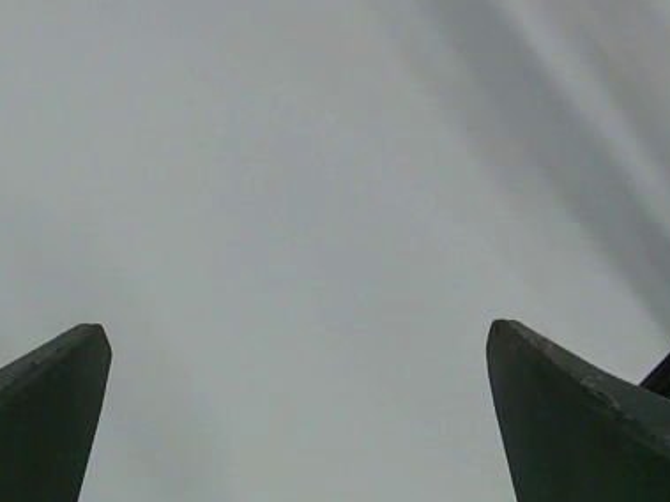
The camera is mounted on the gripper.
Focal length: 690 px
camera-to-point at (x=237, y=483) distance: 37.6 centimetres
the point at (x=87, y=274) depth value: 38.5 centimetres
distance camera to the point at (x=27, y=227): 38.1 centimetres
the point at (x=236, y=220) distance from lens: 42.9 centimetres
